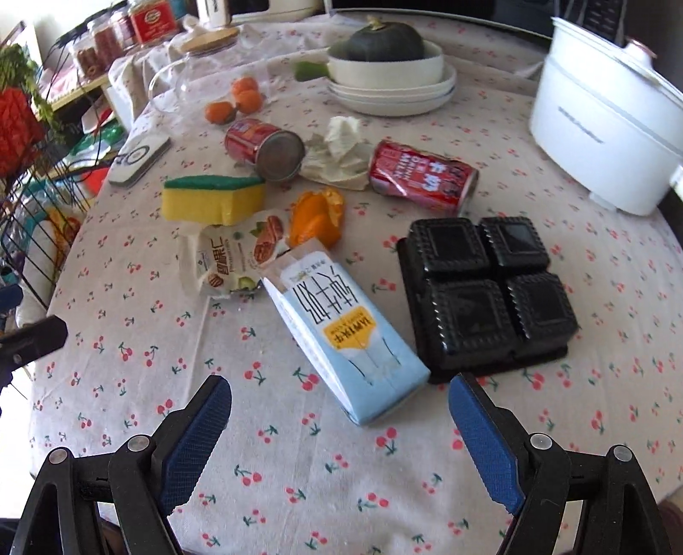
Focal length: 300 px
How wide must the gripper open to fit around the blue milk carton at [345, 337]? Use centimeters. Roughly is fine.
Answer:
It's about 5 centimeters across.
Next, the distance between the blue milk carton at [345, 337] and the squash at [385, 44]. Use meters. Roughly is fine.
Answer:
Approximately 0.33 meters.
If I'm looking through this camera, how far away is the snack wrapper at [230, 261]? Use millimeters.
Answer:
221 millimeters.
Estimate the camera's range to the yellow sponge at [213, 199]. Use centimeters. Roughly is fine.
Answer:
It's 20 centimeters away.
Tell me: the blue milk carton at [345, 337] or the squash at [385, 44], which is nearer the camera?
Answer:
The blue milk carton is nearer the lens.
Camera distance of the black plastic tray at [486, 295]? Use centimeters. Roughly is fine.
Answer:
It's roughly 17 centimeters from the lens.
